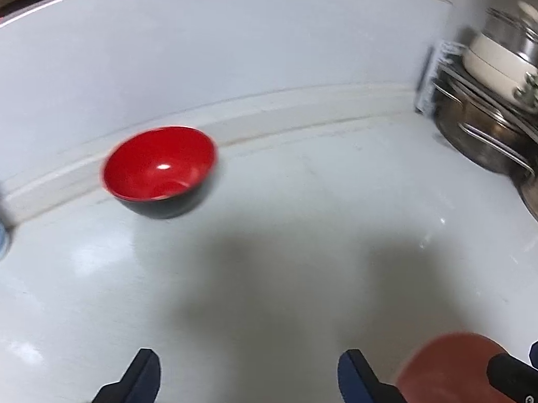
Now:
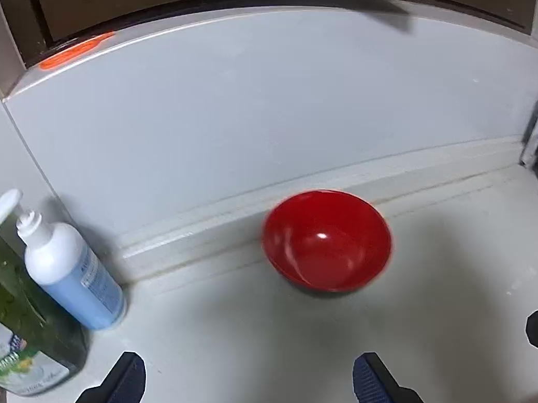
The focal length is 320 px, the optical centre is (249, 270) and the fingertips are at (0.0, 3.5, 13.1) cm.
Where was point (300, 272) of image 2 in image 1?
[143, 200]
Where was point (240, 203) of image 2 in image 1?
[98, 146]
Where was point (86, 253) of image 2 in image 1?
out of view
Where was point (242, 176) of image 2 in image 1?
[98, 122]
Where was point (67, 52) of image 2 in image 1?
out of view
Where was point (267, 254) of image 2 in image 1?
[111, 187]
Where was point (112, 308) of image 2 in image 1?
out of view
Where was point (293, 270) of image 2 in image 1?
[136, 199]
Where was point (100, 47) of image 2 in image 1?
out of view
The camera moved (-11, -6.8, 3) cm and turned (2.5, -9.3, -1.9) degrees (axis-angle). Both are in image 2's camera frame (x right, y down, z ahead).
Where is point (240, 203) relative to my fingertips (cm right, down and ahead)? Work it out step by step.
In image 1: (98, 146)
Lens distortion: too large to triangulate
Depth ≈ 33.7 cm
Right of the camera ≈ -1.0 cm
Down from the camera ≈ -7.2 cm
From the fingertips = (right, down, depth) − fingertips = (-1.0, -7.2, 33.7) − (0.0, 3.5, 13.1) = (-1.0, -10.7, 20.6) cm
Between the fingers? no
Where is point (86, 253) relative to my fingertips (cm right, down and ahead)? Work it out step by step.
In image 1: out of view, so can't triangulate
Depth ≈ 25.5 cm
Right of the camera ≈ -14.3 cm
Down from the camera ≈ -1.5 cm
From the fingertips = (right, down, depth) − fingertips = (-14.3, -1.5, 25.5) − (0.0, 3.5, 13.1) = (-14.3, -5.0, 12.4) cm
Between the fingers? no
